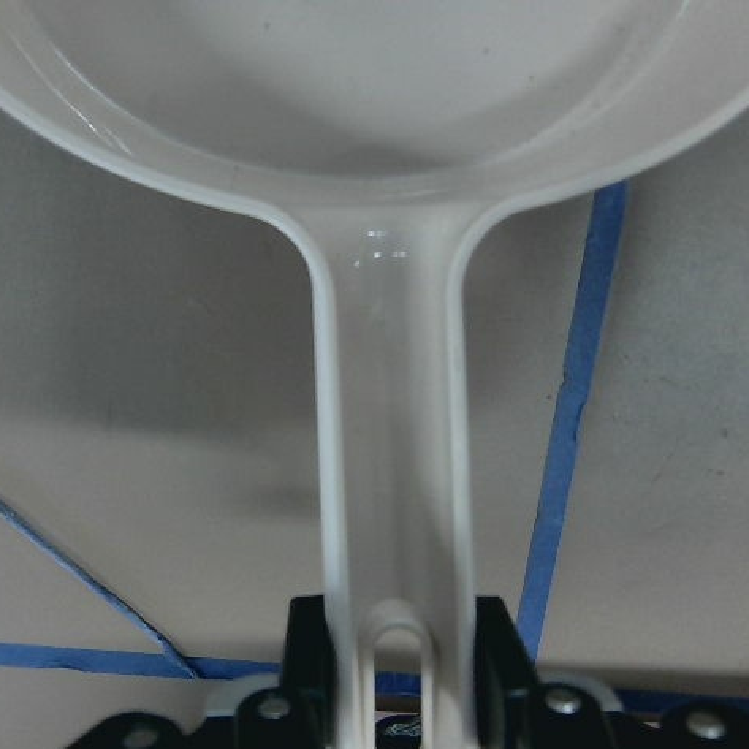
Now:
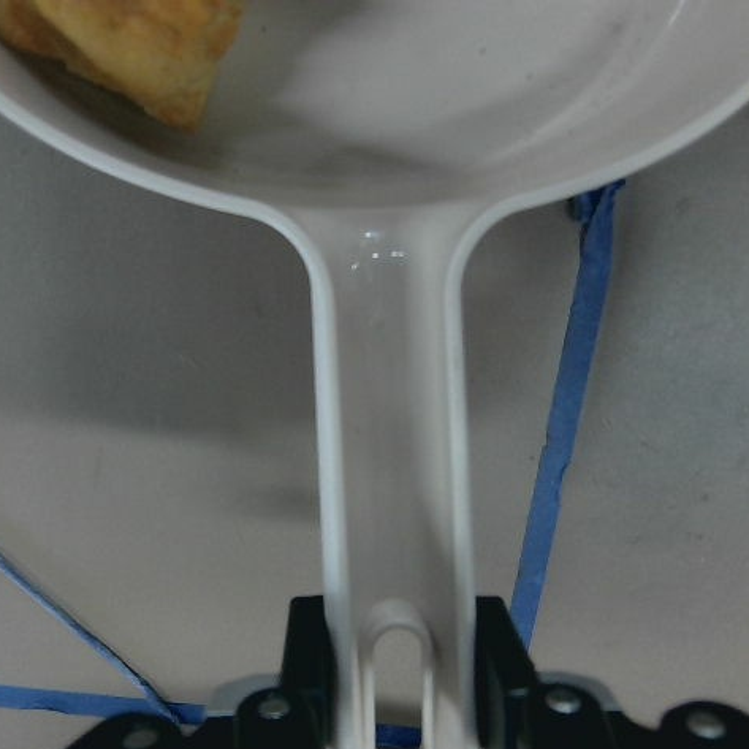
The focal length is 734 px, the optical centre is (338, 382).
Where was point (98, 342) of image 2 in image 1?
[107, 288]
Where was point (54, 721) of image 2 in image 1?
[71, 679]
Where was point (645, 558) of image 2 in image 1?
[667, 497]
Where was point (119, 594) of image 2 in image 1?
[134, 548]
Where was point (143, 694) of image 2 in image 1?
[160, 649]
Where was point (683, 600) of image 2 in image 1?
[706, 540]
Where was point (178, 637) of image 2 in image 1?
[195, 590]
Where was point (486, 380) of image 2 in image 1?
[504, 318]
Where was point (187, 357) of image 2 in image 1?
[198, 301]
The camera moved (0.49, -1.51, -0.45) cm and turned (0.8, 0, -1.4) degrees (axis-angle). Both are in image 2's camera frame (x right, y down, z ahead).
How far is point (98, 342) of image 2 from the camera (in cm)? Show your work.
In image 1: (107, 288)
Lens distortion: small
Corrected for the turn = (107, 288) rotated by (-0.8, 0, 1.4) degrees = (110, 293)
Shift in y = 293 - 342 = -49 px
Pixels from centre = 293 - 382 = -89 px
Depth = (focal length * move down - pixels from centre * move ahead) / shift = (734 * (-1.51) - (-89) * (-0.45)) / (-49) = (-1108.34 - 40.05) / (-49) = -1148.39 / (-49) = 23.4 cm
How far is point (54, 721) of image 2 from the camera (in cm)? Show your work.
In image 1: (71, 679)
Lens distortion: small
Corrected for the turn = (71, 679) rotated by (-0.8, 0, 1.4) degrees = (62, 684)
Shift in y = 684 - 721 = -37 px
Pixels from centre = 684 - 382 = 302 px
Depth = (focal length * move down - pixels from centre * move ahead) / shift = (734 * (-1.51) - 302 * (-0.45)) / (-37) = (-1108.34 - (-135.9)) / (-37) = -972.44 / (-37) = 26.3 cm
